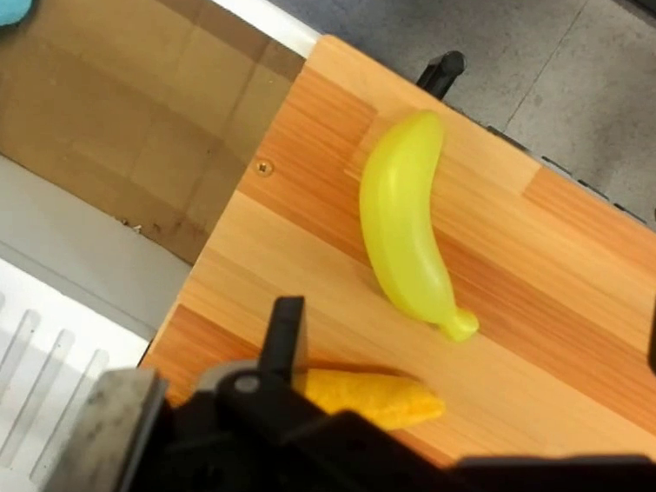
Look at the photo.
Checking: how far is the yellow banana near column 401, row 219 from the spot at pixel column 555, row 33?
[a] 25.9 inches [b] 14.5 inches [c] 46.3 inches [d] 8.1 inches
a
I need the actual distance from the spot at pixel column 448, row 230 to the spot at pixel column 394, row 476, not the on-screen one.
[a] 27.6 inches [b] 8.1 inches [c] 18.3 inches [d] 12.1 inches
b
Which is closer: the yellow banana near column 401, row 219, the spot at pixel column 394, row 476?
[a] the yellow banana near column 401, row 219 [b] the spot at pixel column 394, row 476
b
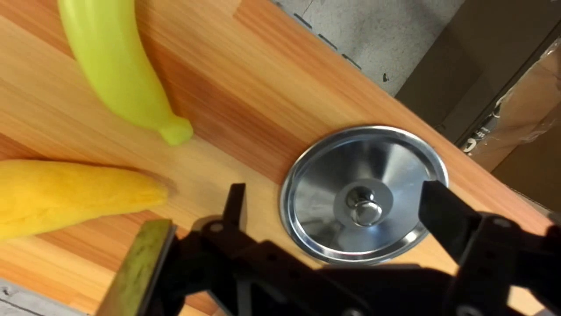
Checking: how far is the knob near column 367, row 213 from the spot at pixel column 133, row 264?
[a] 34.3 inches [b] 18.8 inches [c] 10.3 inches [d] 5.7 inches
d
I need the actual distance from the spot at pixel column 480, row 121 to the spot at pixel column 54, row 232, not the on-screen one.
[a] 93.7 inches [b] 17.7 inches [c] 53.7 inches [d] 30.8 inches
b
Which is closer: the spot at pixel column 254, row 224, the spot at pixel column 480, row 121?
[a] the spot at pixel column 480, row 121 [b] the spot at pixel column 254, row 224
b
